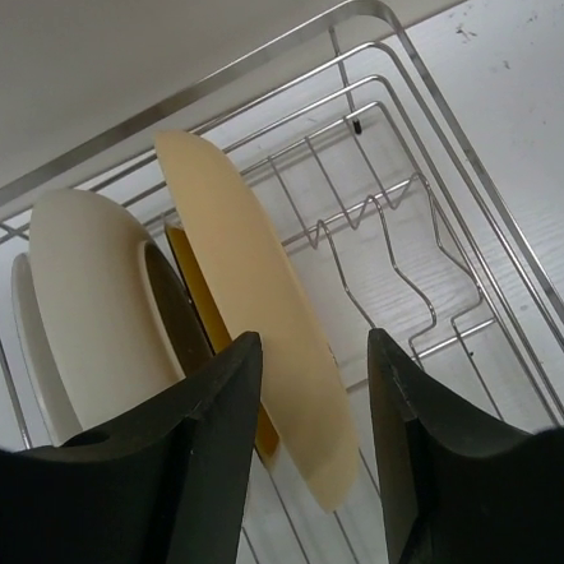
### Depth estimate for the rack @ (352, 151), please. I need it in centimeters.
Around 37.4 centimeters.

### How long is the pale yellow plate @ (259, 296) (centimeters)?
Around 15.0 centimeters.

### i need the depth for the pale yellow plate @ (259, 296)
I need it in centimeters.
Around 16.8 centimeters.

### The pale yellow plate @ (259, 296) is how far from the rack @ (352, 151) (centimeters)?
Around 23.2 centimeters.

